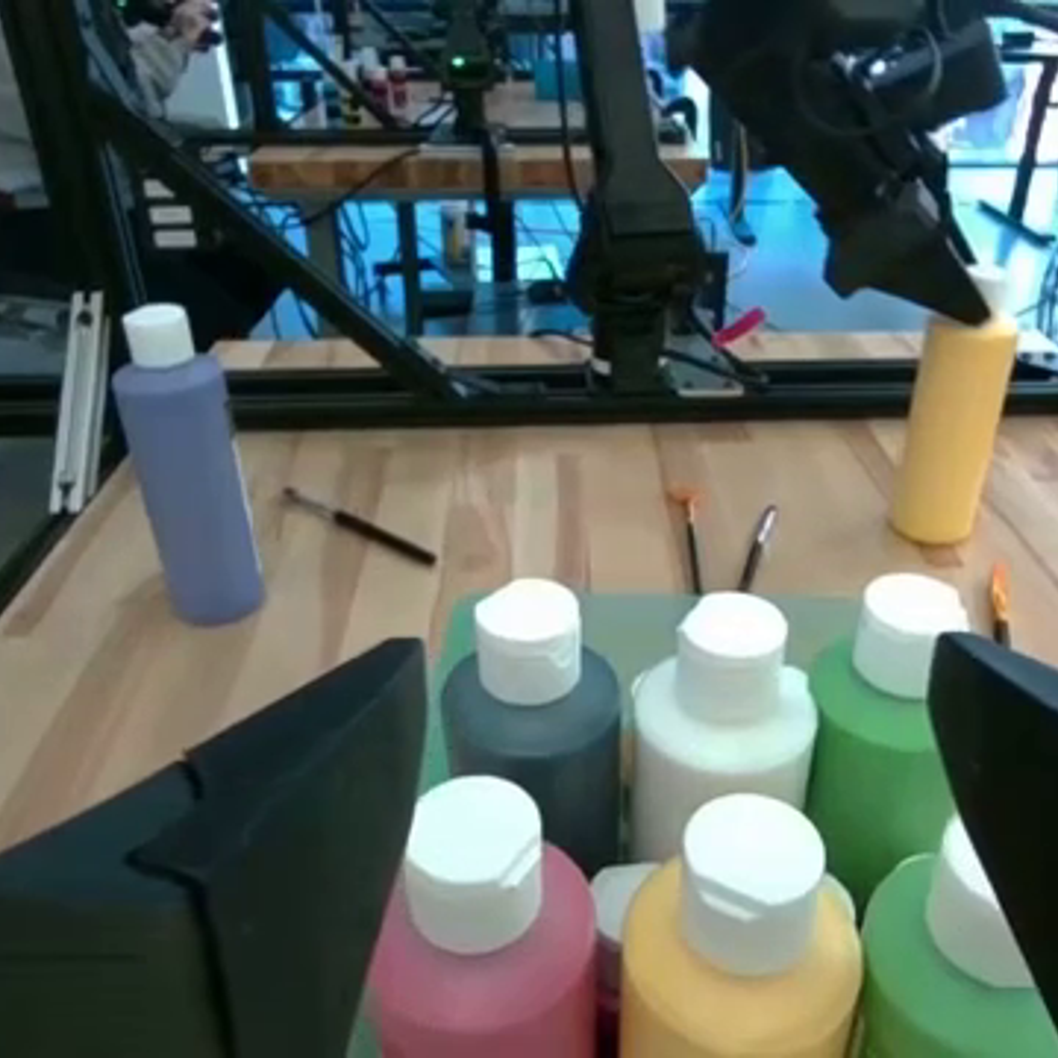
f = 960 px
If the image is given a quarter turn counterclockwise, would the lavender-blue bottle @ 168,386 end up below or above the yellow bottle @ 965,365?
below
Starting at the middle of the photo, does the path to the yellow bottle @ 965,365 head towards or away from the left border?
away from
